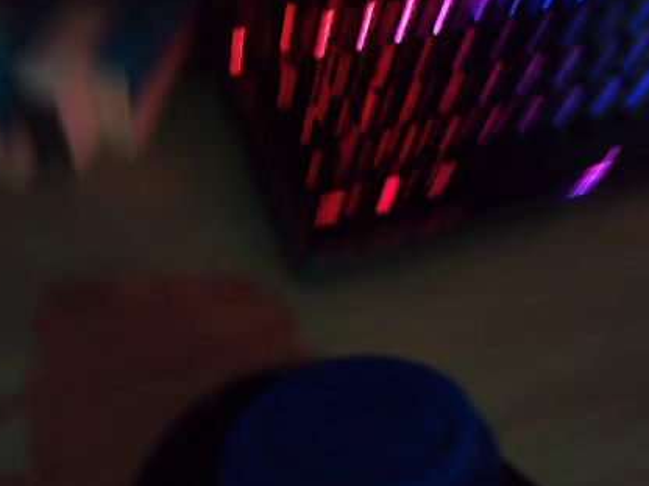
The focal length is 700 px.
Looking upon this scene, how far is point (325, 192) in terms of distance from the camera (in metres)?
0.27

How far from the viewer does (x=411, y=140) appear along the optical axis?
28.1cm

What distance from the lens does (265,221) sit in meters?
0.30

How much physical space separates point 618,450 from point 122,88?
0.24 meters

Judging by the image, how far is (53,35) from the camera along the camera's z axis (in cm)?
26.8

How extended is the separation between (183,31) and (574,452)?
23.2cm

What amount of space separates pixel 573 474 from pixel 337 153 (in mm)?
151

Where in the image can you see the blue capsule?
(359, 461)

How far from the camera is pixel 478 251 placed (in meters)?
0.30

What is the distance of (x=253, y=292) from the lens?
0.28 metres

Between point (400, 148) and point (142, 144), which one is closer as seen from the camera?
point (400, 148)

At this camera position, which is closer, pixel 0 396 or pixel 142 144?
pixel 0 396

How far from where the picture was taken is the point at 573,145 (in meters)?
0.29

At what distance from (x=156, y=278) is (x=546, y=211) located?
0.569 ft

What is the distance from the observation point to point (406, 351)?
278 mm

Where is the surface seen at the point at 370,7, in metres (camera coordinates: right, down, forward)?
(0.020, -0.101, 0.307)

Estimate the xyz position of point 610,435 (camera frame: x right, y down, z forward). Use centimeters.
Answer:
(11.1, 7.5, 27.1)
